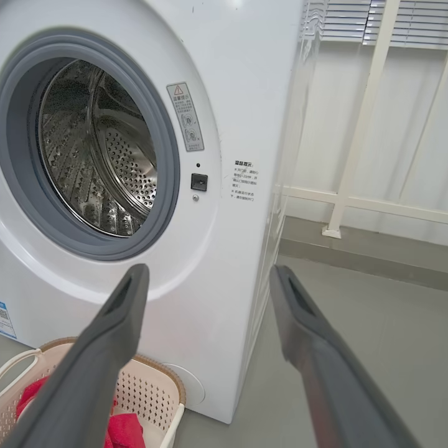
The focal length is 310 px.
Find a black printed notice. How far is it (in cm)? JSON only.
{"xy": [245, 173], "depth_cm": 35.6}
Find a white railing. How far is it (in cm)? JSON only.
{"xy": [341, 200], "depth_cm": 111.4}
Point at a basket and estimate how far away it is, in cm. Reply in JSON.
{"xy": [151, 392], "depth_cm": 51.1}
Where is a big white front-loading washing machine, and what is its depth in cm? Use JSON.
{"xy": [121, 107], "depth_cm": 72.6}
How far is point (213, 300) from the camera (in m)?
0.440
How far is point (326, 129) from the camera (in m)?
1.142
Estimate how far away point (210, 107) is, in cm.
35.4
